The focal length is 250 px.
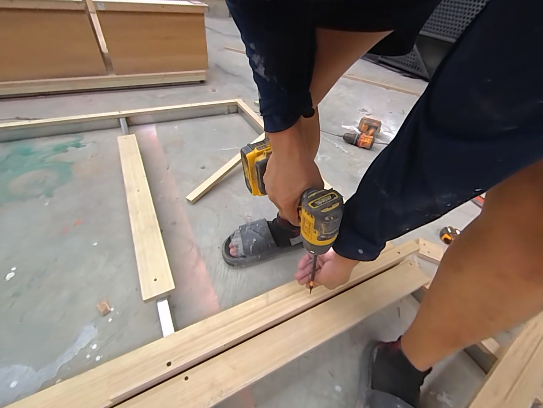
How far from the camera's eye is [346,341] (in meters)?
0.577

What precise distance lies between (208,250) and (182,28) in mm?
1345

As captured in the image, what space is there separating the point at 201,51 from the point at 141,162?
96.2 centimetres

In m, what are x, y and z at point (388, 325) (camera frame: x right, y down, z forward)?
(0.290, 0.302, 0.619)

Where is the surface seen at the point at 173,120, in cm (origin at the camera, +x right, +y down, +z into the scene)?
(-50.8, -42.8, 128.9)

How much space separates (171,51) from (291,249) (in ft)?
4.448

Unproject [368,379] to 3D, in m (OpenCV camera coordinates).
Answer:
(0.193, 0.348, 0.495)

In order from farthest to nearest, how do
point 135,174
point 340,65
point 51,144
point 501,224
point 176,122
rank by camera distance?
point 176,122, point 51,144, point 135,174, point 340,65, point 501,224

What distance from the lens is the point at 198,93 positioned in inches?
60.16

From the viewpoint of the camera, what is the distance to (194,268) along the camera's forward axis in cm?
69.8

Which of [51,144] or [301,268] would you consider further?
[51,144]

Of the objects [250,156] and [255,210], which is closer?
[250,156]

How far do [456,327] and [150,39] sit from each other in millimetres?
1734

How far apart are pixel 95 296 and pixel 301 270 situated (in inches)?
20.07

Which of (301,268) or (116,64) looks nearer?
(301,268)

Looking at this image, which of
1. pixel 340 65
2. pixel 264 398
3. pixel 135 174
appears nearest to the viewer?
pixel 340 65

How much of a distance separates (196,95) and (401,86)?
164.5 cm

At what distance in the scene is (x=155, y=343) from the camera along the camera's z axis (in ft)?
1.581

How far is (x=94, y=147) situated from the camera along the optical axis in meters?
1.017

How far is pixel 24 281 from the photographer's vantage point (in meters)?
0.615

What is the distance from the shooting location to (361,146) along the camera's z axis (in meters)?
1.220

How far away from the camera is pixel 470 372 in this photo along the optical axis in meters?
0.555

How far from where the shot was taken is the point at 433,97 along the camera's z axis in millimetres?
218
